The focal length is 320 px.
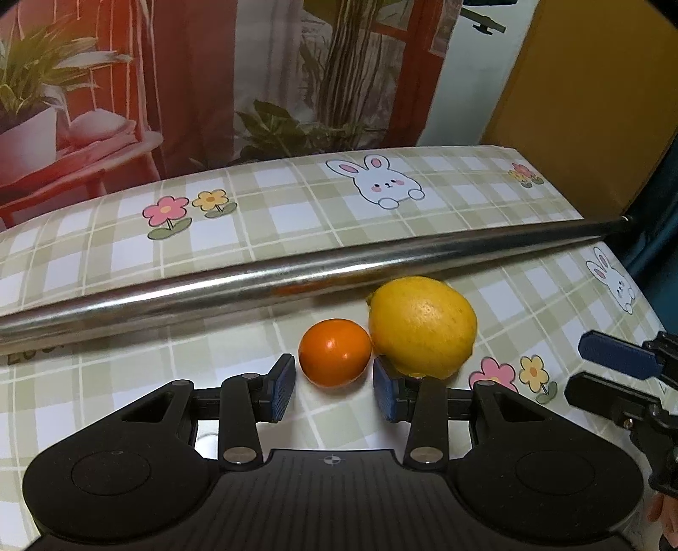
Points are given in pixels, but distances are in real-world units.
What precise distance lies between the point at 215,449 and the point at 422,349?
0.387 ft

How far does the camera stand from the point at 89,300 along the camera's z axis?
0.15 meters

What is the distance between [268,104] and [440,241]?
15.95 inches

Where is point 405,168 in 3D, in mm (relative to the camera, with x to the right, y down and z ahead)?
(89, -135, 341)

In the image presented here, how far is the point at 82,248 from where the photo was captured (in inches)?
8.20

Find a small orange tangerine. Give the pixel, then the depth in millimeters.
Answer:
(335,352), 144 millimeters

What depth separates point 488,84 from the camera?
0.80 m

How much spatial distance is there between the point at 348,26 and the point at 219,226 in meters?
0.42

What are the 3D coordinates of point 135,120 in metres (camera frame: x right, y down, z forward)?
(-0.294, -0.251, 0.366)

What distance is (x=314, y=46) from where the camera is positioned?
400 mm

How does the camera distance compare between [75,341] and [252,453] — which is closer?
[252,453]

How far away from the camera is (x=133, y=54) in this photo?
281 mm

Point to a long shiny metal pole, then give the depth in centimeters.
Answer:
[297, 276], 18.7 centimeters

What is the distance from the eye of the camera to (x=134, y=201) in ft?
0.82

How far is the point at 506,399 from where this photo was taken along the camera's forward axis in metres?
0.08

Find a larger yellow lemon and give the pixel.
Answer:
(422, 326)

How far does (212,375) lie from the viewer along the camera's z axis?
0.549 ft

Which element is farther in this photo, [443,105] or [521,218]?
[443,105]

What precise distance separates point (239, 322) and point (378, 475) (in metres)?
0.15

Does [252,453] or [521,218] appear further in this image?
[521,218]
